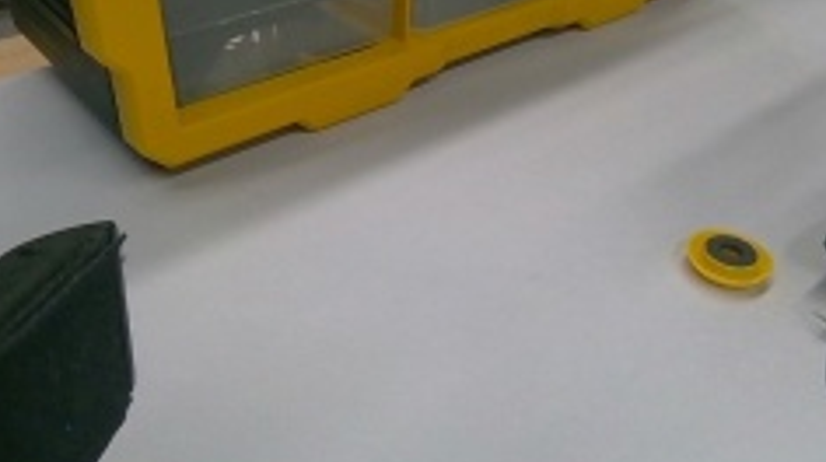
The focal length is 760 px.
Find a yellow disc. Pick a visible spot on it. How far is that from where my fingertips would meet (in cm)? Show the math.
Where the fingertips would meet: at (461, 256), depth ≈ 11.4 cm
Yellow disc: at (726, 257), depth ≈ 26.5 cm
Forward = object depth − fingertip depth = 26.5 − 11.4 = 15.1 cm
Right of the fingertips ≈ 10.6 cm
Down from the fingertips ≈ 1.0 cm
Distance = √(forward² + right² + down²) = √(15.1² + 10.6² + 1.0²) = 18.5 cm
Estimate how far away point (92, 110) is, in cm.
33.1
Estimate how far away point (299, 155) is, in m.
0.32
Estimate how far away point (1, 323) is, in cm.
6.5
